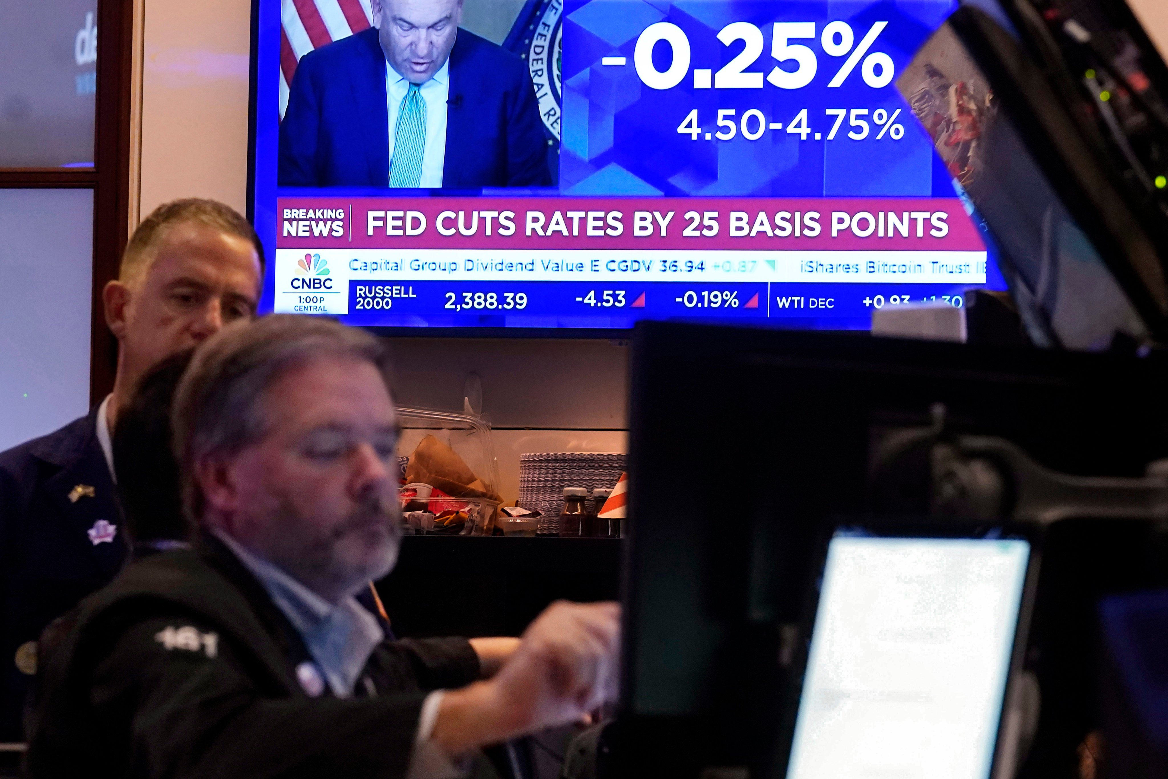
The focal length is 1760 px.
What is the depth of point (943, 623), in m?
1.29
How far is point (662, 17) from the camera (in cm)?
247.6
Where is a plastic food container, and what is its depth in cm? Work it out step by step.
Position in the image: (470, 454)
Edge pixels: (427, 409), (479, 534)
Apparent size = √((479 − 427)² + (534 − 409)²) = 135 px
Real size ≈ 19.0 cm
Distance = focal length × real size ÷ apparent size = 1760 × 19.0 ÷ 135 = 247.7 cm
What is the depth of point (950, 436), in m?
1.31
